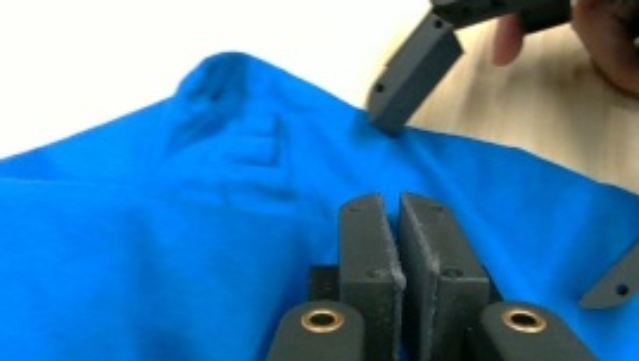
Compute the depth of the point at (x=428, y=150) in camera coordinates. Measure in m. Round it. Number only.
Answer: 0.18
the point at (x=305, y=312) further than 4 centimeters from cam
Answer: yes
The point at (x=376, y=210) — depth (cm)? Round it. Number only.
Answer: 11
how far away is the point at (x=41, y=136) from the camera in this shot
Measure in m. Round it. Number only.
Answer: 0.18
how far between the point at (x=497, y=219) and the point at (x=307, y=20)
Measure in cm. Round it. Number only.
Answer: 12
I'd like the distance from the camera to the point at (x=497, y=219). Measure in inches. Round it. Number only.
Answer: 6
